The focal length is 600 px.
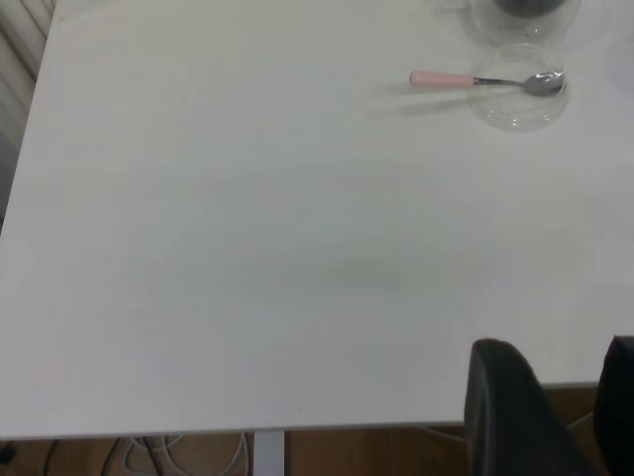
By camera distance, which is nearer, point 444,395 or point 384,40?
point 444,395

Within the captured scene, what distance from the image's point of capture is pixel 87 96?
0.602 metres

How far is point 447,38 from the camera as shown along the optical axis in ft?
1.951

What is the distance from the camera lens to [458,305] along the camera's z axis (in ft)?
1.581

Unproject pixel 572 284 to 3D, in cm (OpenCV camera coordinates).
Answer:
(19.5, 3.1, 48.2)

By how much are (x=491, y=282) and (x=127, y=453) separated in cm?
99.8

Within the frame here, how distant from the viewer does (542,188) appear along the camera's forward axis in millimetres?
518

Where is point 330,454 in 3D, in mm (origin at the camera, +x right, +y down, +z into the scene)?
(12, 398, 1155)

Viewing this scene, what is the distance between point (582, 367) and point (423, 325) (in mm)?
119

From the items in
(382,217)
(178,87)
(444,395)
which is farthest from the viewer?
(178,87)

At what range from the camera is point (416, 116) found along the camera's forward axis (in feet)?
1.838

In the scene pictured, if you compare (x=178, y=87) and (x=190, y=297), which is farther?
(x=178, y=87)

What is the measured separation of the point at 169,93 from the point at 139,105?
0.032 m

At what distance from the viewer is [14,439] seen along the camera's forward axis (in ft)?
1.536

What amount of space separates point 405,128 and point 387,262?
0.134 metres

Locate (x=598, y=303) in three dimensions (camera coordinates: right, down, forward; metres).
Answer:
(0.212, 0.046, 0.473)

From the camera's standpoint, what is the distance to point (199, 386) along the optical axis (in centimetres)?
47.3

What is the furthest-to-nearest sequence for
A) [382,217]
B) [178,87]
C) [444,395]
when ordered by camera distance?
1. [178,87]
2. [382,217]
3. [444,395]

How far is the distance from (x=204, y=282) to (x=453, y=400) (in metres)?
0.221

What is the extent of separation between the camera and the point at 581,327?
0.467 meters

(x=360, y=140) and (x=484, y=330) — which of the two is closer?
(x=484, y=330)

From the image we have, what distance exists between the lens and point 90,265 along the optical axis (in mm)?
524

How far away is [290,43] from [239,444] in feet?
2.850
